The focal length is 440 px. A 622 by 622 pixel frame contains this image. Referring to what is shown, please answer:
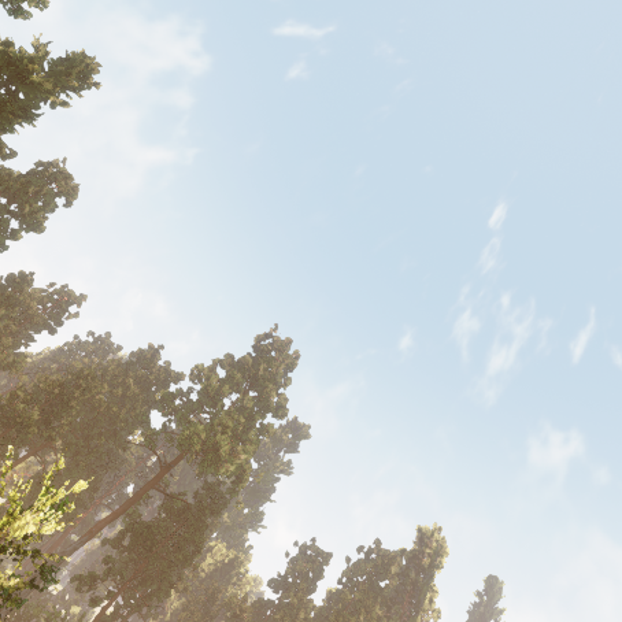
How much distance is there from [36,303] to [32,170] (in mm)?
18718

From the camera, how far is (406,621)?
74.4 meters

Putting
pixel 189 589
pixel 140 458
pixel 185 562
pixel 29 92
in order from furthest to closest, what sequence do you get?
pixel 140 458, pixel 189 589, pixel 185 562, pixel 29 92

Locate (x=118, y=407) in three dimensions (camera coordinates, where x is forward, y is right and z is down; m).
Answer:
(63.63, -27.20, 14.03)

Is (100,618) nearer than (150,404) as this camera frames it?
Yes

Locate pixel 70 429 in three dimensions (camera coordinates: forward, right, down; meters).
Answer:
(61.23, -32.63, 16.45)

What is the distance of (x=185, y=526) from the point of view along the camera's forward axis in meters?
61.5

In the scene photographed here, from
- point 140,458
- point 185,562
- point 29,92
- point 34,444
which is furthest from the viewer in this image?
point 140,458

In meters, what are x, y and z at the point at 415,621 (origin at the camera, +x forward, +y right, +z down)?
(72.42, 18.13, 53.09)

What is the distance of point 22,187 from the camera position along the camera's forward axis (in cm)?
4538

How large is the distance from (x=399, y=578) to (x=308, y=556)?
62.7 ft

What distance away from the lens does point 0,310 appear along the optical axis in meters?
51.3

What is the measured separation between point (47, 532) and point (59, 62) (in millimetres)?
40070

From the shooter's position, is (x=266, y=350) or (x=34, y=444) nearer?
(x=34, y=444)

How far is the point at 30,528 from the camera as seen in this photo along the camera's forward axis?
24954 mm

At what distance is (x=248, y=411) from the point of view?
213ft

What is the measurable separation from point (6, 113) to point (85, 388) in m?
31.8

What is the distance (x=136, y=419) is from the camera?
2491 inches

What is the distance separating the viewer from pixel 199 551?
56132 mm

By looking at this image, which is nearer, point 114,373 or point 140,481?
point 114,373

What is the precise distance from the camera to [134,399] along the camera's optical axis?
64.9 m

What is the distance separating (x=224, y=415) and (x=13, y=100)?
41.6m

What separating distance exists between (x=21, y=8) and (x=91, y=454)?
48.6 metres
